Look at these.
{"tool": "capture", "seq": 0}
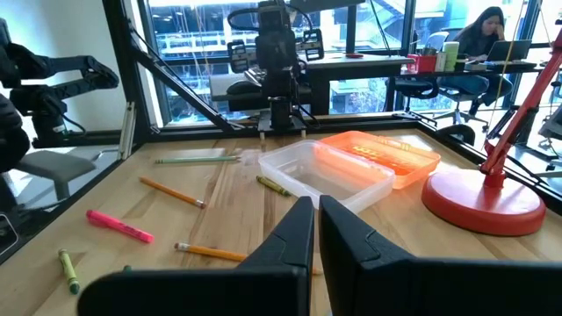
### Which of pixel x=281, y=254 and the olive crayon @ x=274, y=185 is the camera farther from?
The olive crayon @ x=274, y=185, by depth.

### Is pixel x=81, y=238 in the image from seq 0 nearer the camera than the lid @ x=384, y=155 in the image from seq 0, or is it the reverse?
Pixel x=81, y=238 in the image from seq 0 is nearer.

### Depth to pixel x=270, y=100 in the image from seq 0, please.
Depth: 72.4 cm.

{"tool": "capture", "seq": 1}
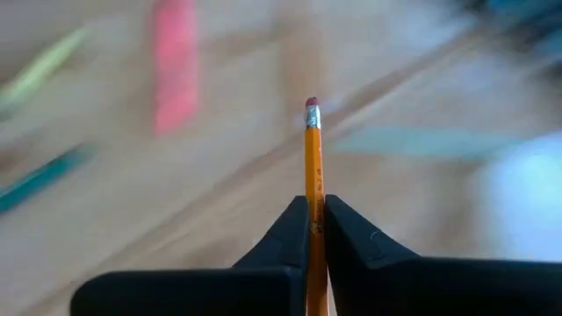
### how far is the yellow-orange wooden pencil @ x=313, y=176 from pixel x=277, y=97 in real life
approx 13.6 cm

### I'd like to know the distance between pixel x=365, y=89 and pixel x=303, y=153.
Approximately 10.7 cm.

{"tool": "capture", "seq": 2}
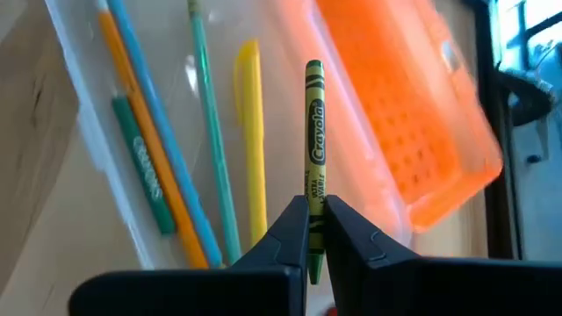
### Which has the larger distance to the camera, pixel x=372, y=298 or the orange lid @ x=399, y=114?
It's the orange lid @ x=399, y=114.

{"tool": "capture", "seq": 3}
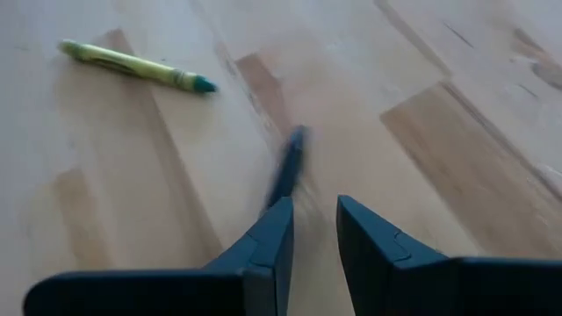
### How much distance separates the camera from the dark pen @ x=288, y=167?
It's roughly 12.3 cm from the lens.

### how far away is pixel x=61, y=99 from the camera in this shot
Its depth is about 15.5 cm.

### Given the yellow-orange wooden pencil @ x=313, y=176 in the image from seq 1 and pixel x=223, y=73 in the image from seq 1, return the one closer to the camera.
Looks like the yellow-orange wooden pencil @ x=313, y=176 in the image from seq 1.

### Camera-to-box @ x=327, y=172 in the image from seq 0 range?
Somewhere near 52.6 cm.

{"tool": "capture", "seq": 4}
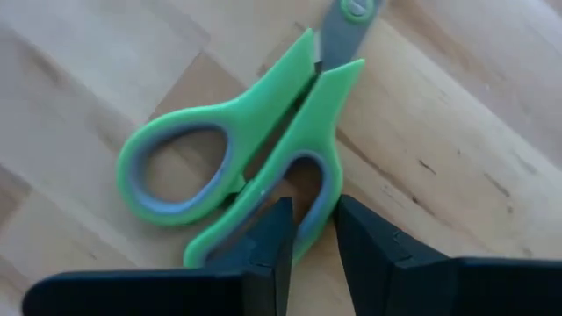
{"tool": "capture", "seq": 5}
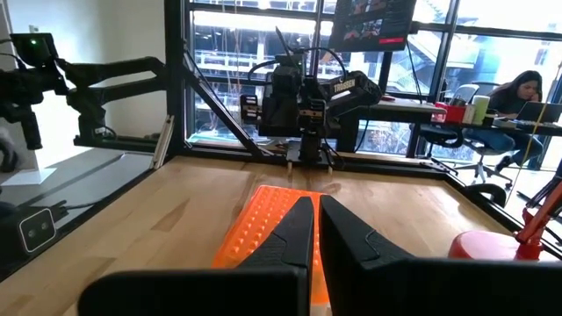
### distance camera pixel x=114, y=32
Looks like 284.6 cm.

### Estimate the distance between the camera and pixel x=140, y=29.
About 283.8 cm.

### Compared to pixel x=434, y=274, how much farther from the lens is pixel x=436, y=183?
70.1 cm, approximately.

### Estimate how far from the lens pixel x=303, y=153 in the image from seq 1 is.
The depth is 20.2 cm.

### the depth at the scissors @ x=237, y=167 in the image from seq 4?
Roughly 9.2 cm from the viewpoint.

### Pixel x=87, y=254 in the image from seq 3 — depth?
12.6 cm from the camera.

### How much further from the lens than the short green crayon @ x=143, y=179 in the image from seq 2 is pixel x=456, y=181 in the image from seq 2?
Pixel x=456, y=181 in the image from seq 2 is 7.7 cm farther back.

